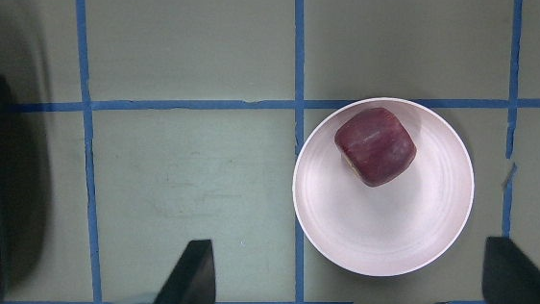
What's the plate seen at (389, 229)'s width?
Answer: 0.196 m
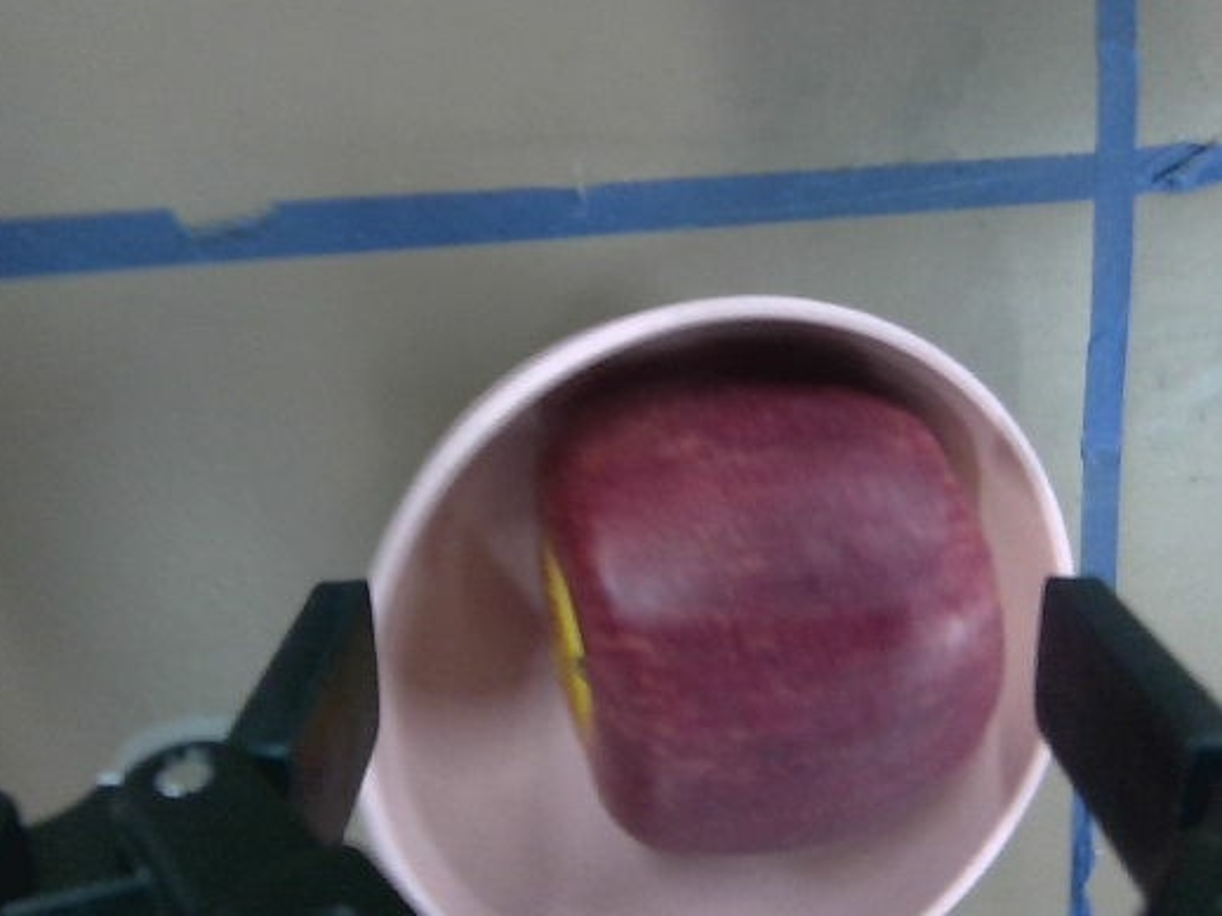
What's the apple seen at (771, 563)'s width?
Answer: 0.065 m
